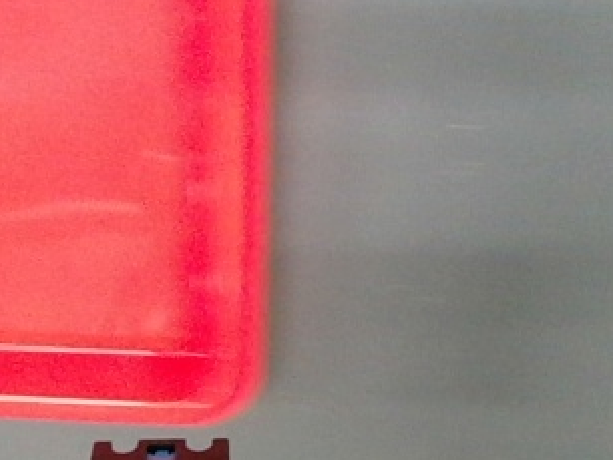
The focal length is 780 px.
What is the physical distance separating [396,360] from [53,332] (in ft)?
0.575

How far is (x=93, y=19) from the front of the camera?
316mm

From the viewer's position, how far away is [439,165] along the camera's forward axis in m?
0.349

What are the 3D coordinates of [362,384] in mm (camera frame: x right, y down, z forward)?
(29, 80, 401)

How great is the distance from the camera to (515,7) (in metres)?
0.322

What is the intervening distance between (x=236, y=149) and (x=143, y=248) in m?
0.071

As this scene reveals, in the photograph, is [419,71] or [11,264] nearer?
[419,71]

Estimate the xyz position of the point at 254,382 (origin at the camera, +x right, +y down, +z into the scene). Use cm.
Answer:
(-2.5, 7.4, 37.4)

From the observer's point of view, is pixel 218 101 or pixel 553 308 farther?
pixel 553 308

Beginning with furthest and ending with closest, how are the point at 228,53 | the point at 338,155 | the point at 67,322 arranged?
the point at 67,322 > the point at 338,155 > the point at 228,53

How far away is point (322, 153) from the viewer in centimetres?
34.6

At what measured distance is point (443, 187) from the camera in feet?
1.162

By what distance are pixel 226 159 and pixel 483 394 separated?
0.183 metres

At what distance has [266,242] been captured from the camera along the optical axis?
1.193 feet

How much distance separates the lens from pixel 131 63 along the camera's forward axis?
1.064ft

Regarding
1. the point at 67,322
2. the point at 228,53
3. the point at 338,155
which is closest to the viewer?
the point at 228,53

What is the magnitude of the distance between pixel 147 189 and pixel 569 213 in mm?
187

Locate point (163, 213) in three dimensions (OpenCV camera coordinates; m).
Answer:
(-0.065, -0.007, 0.355)

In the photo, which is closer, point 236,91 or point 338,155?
point 236,91

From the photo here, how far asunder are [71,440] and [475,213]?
24.7cm

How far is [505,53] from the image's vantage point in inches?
12.97

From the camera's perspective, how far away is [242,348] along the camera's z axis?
1.217 feet

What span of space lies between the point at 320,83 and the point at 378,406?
17.3cm
